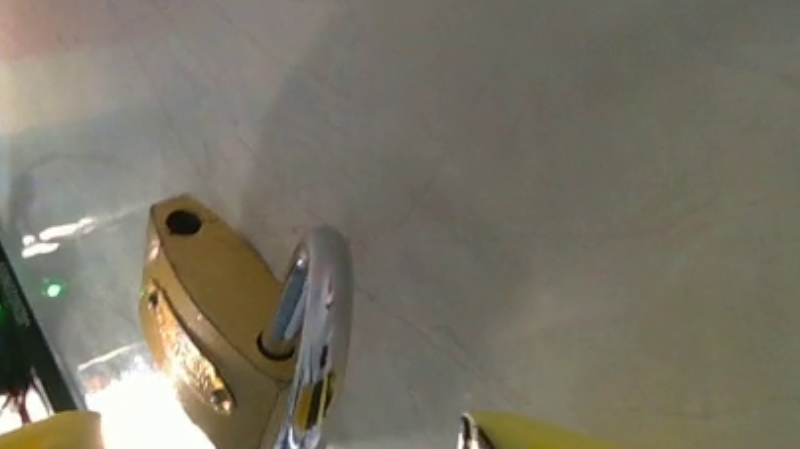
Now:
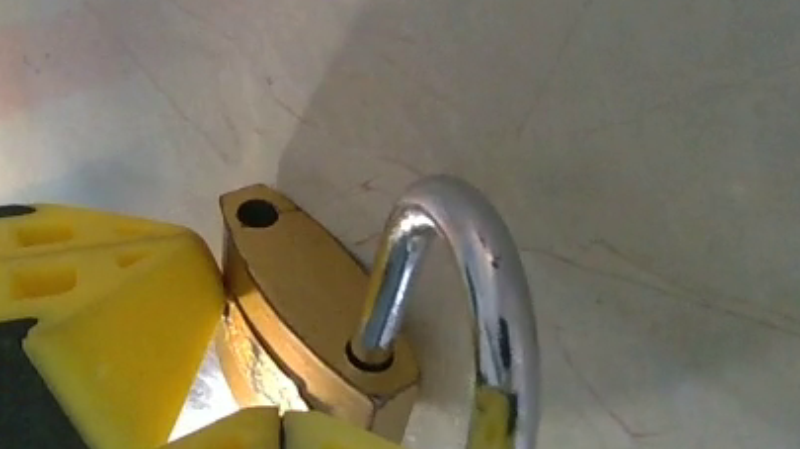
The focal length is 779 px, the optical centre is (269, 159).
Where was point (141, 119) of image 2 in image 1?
[140, 117]
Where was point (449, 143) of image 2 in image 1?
[352, 215]
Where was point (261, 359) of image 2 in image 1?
[184, 342]
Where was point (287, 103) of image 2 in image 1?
[246, 143]
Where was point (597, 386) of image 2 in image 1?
[430, 434]
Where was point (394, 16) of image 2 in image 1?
[325, 104]
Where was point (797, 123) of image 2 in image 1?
[568, 278]
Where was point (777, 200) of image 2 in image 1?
[551, 330]
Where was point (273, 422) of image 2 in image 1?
on the gripper
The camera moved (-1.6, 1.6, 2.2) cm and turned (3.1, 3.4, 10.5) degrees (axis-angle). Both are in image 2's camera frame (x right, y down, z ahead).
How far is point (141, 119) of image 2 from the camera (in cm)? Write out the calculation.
Same point in image 1: (140, 117)
Lens distortion: small
Without the rotation = (140, 117) rotated by (-3.1, -3.4, -10.5) degrees = (91, 187)
Parallax in y = 187 − 119 = 68 px
Pixels from centre = 187 − 159 = 28 px
Depth = (focal length × move down − pixels from centre × move ahead) / parallax = (779 × 1.6 − 28 × 2.2) / 68 = (1246.4 − 61.6) / 68 = 1184.8 / 68 = 17.4 cm
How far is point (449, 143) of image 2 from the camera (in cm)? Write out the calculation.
Same point in image 1: (352, 215)
Lens distortion: small
Without the rotation = (352, 215) rotated by (-3.1, -3.4, -10.5) degrees = (319, 245)
Parallax in x = 319 − 449 = -130 px
Pixels from centre = 319 − 269 = 50 px
Depth = (focal length × move right − pixels from centre × move ahead) / parallax = (779 × (-1.6) − 50 × 2.2) / (-130) = (-1246.4 − 110) / (-130) = -1356.4 / (-130) = 10.4 cm
